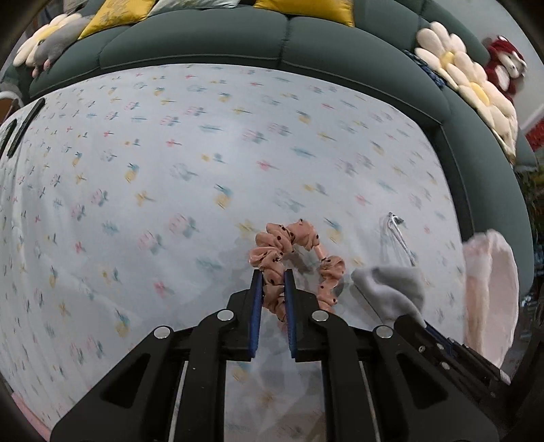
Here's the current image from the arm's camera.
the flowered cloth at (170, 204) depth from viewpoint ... 15.9 cm
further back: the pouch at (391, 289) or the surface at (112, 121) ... The surface at (112, 121)
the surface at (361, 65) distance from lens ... 49.0 cm
